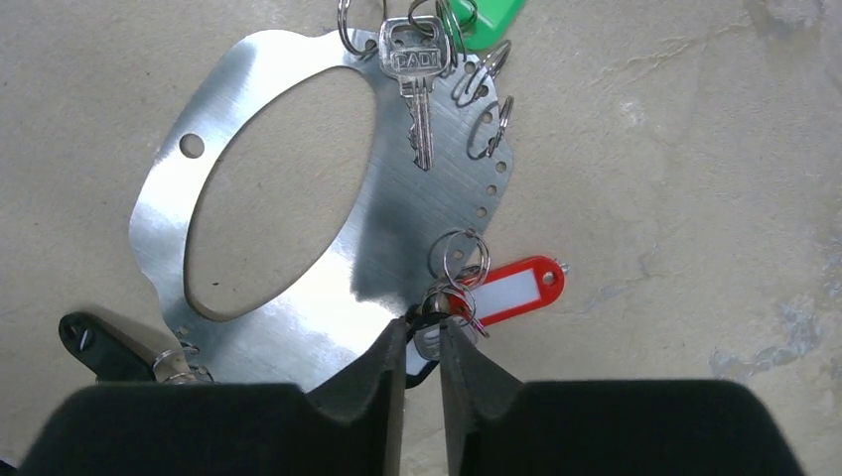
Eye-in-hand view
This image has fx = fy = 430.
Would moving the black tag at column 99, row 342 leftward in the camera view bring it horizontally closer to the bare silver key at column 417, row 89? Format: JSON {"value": "no"}
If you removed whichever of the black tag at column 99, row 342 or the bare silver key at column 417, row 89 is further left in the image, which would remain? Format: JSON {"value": "the bare silver key"}
